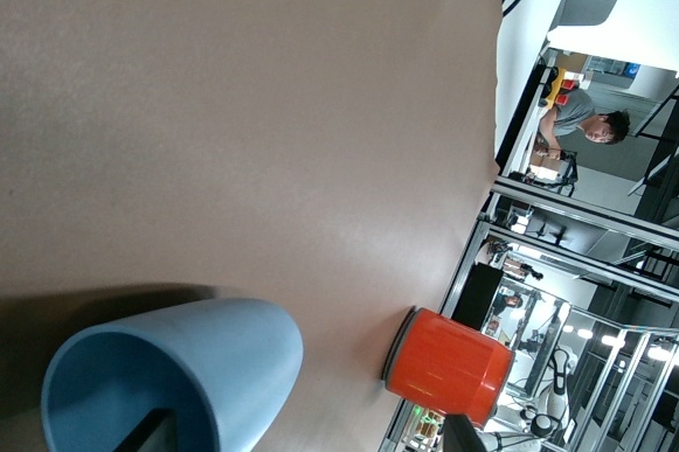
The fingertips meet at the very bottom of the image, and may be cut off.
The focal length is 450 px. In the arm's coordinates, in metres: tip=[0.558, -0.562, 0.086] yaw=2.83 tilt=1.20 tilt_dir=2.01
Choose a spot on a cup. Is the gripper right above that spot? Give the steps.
Cup: at (213, 361)
Going straight down, the gripper lands at: (246, 402)
Error right in the image ≈ 0.001 m
Error up in the image ≈ 0.019 m
Image right, in the arm's axes = (cos(yaw), sin(yaw)) = (cos(2.83), sin(2.83)) = (-0.952, 0.307)
Image up, in the arm's axes = (-sin(yaw), cos(yaw)) = (-0.307, -0.952)
Move = error right × image right + error up × image up = 0.001 × (-0.952, 0.307) + 0.019 × (-0.307, -0.952) = (-0.007, -0.018) m
Goal = tip + move = (0.558, -0.562) + (-0.007, -0.018) = (0.551, -0.580) m
Distance to move = √((-0.007)² + (-0.018)²) = 0.019 m
Lined up (within 0.02 m)? 0.019 < 0.02, so yes
